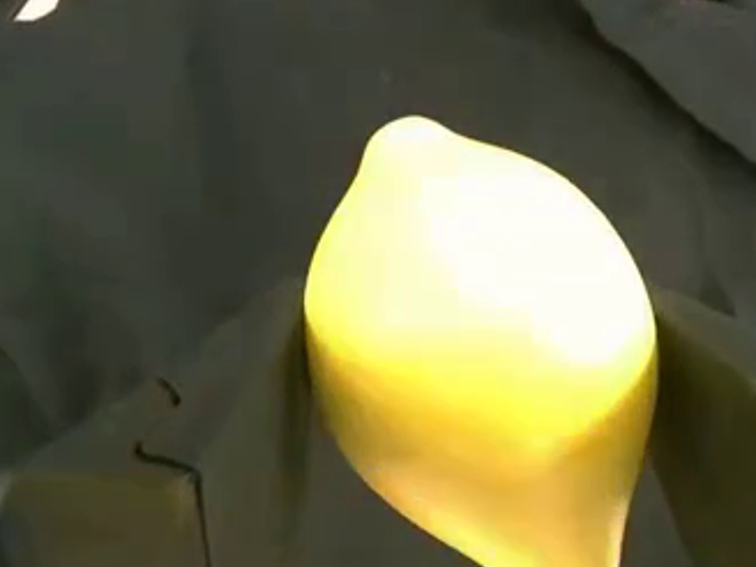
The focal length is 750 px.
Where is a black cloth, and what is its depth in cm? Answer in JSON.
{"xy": [100, 167], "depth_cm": 16.9}
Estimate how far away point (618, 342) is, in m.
0.082
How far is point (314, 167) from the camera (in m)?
0.179
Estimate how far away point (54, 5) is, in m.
0.228
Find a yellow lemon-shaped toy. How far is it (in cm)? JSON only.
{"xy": [478, 337], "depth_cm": 8.0}
